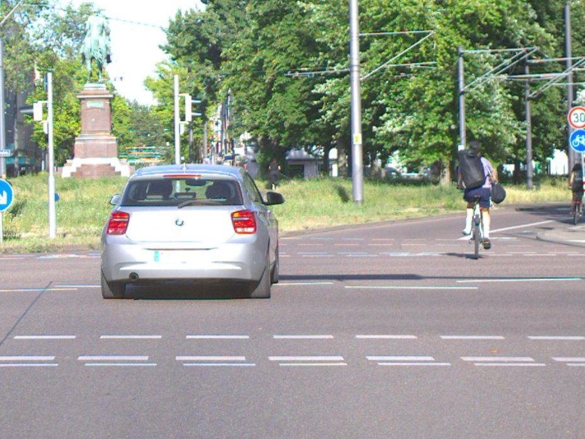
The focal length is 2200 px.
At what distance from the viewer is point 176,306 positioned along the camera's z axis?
2155 cm

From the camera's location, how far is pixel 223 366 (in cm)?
1564

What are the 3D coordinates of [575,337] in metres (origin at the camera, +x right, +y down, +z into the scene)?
(2.30, 0.95, 18.04)

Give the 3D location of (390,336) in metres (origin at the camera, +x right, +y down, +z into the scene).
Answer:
(0.80, 0.95, 18.16)

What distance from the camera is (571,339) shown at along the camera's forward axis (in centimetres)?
1803

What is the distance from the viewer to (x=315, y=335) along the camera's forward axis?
18108mm

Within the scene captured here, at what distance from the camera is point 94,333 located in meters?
18.4

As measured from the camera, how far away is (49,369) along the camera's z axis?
15.4 meters

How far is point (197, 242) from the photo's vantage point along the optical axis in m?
21.8

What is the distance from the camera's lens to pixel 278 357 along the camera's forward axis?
16.3 metres

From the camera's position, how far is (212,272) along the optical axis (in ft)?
71.7

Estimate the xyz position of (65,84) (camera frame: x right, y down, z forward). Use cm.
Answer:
(-481, -285, 4657)
